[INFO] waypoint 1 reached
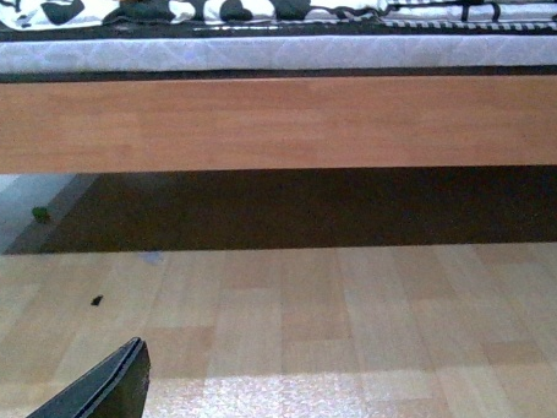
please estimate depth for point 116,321 approx. 97.9 cm
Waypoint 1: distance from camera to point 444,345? approx. 87.5 cm
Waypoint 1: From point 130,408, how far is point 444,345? approx. 88.1 cm
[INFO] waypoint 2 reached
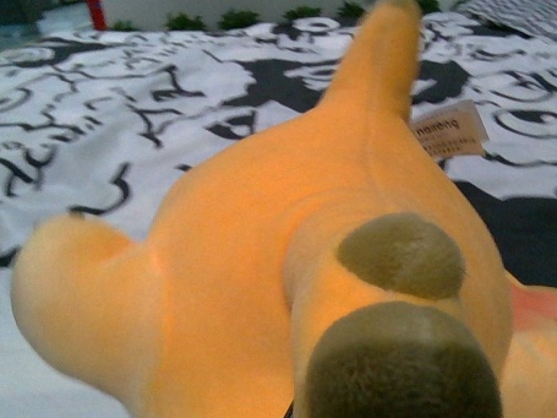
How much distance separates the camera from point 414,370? approx. 5.1 cm
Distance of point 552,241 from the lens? approx. 28.3 cm
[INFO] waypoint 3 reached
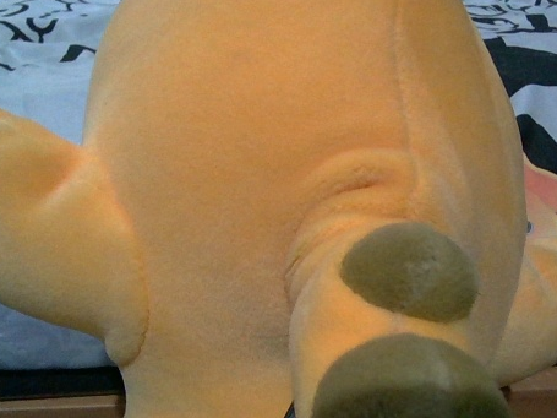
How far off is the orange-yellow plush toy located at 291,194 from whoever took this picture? approx. 9.4 cm
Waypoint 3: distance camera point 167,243 approx. 10.9 cm
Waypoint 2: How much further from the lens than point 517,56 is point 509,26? approx. 25.3 cm
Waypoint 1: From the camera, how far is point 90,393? approx. 8.1 cm
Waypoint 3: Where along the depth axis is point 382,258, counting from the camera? approx. 6.3 cm
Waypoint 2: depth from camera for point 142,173 approx. 45.1 cm
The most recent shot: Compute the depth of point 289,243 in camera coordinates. approx. 9.4 cm
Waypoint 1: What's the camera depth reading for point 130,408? approx. 9.1 cm
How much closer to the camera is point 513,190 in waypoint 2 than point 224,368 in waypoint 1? 51.0 cm
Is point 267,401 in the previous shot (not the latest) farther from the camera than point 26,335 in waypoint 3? no
